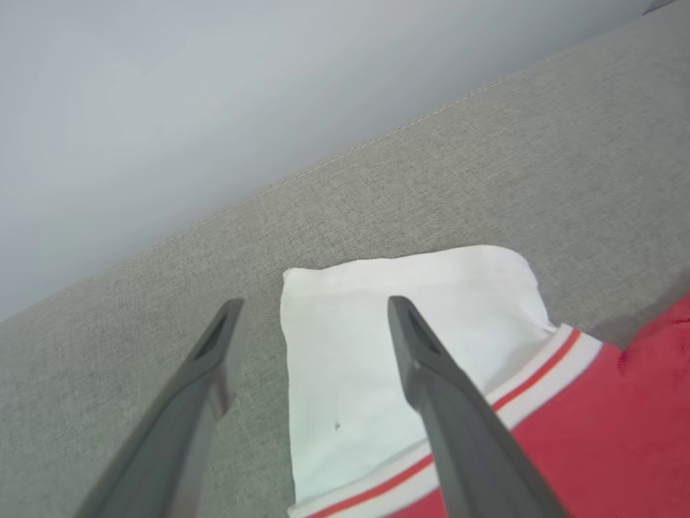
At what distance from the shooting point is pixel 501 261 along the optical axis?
19.9 cm

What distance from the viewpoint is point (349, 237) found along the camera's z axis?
0.730ft

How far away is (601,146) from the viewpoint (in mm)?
230

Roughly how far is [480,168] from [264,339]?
6.85 inches

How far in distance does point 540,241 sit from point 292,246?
0.481 feet

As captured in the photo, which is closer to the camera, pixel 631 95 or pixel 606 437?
pixel 606 437

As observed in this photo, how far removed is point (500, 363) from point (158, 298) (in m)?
0.205

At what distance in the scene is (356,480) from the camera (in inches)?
6.68

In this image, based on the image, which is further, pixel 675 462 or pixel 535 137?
pixel 535 137

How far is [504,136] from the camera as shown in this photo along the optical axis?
0.797 ft

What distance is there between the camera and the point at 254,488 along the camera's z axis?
17.7 cm

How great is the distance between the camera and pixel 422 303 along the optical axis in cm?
19.7

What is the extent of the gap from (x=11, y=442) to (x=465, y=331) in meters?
0.281

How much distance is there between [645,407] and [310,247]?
0.190 metres

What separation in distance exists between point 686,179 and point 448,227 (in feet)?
0.479

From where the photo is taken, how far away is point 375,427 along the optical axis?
6.89 inches

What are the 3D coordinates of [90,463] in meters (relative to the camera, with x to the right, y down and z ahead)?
(-0.144, 0.117, 0.190)

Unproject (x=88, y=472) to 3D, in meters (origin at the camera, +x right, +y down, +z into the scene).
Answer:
(-0.145, 0.121, 0.189)

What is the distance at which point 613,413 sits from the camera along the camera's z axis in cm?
17.2

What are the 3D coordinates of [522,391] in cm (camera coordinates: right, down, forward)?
(8.5, 6.3, 17.5)
